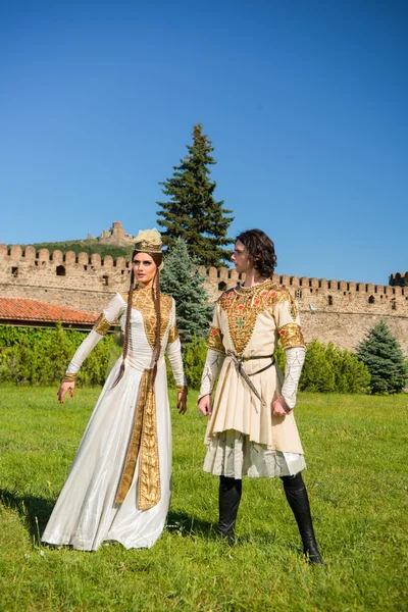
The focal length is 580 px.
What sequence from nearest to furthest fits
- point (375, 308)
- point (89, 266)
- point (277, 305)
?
point (277, 305) → point (89, 266) → point (375, 308)

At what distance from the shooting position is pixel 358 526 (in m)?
4.08

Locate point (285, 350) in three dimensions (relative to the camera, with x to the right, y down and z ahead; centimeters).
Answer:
(50, 27, 352)

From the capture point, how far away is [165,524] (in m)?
4.06

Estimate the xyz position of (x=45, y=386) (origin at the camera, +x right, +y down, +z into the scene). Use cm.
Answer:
(-431, 217, 1563)

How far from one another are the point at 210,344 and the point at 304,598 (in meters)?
1.61

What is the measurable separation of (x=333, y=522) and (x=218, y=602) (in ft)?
5.31

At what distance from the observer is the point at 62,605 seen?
2.80 m

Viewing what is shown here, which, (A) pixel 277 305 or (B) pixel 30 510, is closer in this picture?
(A) pixel 277 305

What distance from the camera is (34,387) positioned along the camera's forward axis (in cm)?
1515

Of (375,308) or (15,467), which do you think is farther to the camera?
(375,308)

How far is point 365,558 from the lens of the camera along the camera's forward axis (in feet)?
11.1

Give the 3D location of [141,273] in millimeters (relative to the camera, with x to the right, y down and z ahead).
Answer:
(-441, -226, 4043)

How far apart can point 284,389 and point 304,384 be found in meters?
14.9

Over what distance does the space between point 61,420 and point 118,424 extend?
561 centimetres

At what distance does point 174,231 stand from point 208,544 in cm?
2653

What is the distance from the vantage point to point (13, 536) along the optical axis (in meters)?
3.75

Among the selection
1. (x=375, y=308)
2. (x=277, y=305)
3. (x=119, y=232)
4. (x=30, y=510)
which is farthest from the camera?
(x=119, y=232)

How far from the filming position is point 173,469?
592cm

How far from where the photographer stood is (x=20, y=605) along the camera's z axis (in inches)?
110

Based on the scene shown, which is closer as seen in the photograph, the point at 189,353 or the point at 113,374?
the point at 113,374

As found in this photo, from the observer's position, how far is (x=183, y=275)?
71.8 feet

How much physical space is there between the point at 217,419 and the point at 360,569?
1.14 m
